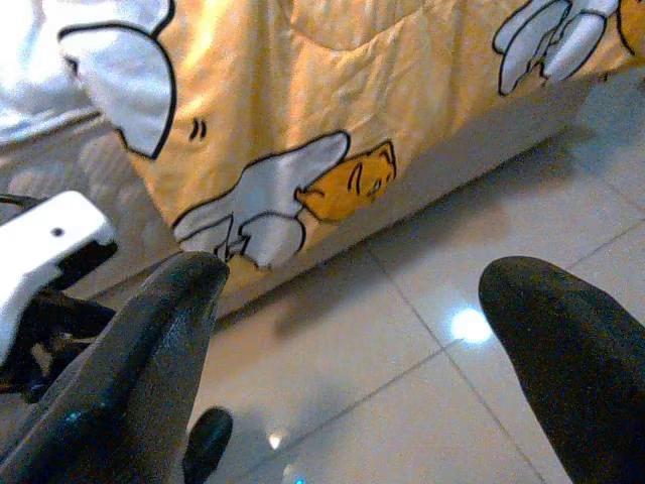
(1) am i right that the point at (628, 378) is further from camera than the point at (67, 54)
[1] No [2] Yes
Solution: 1
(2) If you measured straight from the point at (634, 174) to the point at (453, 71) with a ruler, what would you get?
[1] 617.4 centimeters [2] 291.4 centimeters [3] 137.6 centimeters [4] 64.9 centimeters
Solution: 4
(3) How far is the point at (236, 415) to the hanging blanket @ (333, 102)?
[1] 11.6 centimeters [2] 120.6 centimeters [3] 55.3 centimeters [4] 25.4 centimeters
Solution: 3
